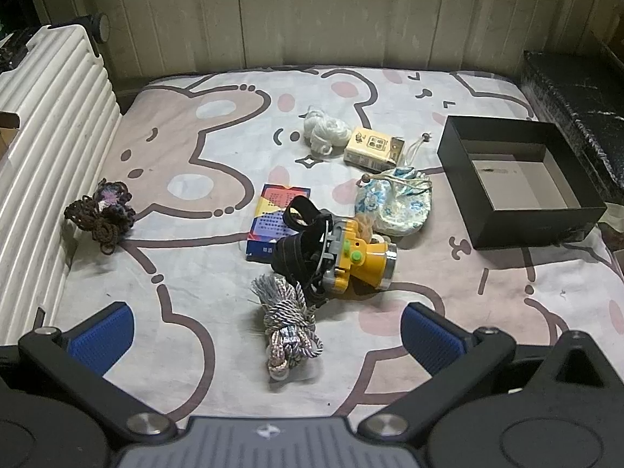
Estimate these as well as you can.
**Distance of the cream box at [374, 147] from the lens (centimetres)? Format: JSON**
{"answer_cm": 53.1}

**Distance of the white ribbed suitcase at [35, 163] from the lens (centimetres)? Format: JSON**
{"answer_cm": 41.4}

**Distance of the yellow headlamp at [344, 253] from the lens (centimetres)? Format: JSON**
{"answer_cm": 39.7}

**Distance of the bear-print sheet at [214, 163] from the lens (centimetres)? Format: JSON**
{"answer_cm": 56.6}

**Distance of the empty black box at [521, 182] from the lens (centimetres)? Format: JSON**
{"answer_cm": 50.3}

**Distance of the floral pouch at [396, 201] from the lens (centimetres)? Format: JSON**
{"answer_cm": 47.1}

